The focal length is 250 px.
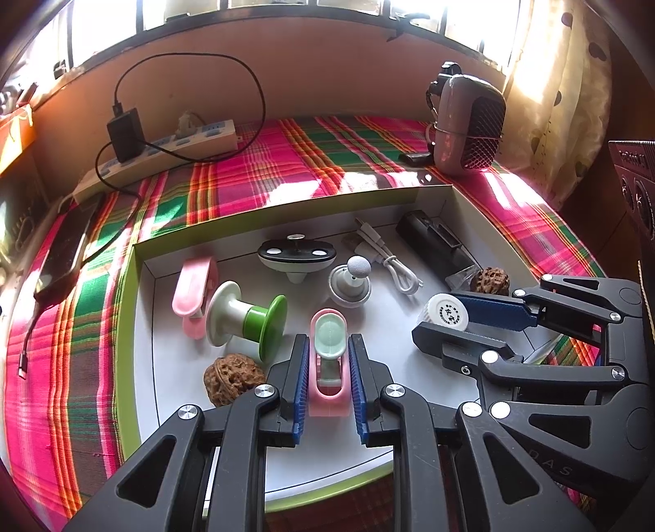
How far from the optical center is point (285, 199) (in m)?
0.206

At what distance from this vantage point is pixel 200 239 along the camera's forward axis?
141 mm

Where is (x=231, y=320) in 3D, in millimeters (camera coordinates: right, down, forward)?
(-44, 19, 107)

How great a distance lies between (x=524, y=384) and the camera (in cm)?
6.6

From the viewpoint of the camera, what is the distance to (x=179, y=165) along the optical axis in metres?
0.255

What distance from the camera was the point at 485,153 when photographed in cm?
24.4

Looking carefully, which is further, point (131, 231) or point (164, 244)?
point (131, 231)

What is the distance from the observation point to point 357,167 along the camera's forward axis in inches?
10.11

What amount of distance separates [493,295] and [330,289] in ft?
0.311

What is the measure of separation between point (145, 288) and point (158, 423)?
8.1 centimetres

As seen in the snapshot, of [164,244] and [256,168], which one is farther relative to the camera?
[256,168]

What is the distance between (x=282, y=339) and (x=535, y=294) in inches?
5.63

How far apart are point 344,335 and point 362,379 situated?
0.091ft

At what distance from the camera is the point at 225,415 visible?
7.0cm

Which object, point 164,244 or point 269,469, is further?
point 164,244

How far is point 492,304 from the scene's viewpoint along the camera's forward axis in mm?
117

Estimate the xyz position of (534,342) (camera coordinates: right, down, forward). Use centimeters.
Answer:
(14.9, 4.6, 13.2)

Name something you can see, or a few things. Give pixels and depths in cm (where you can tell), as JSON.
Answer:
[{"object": "heater", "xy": [469, 124], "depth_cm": 20.5}, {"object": "black oval disc", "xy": [296, 255], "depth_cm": 14.0}, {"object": "round-tipped stand", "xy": [351, 280], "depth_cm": 13.4}, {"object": "power strip", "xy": [163, 157], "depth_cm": 23.9}, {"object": "white cable", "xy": [389, 262]}, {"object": "green-white spool", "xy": [249, 320], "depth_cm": 10.9}]
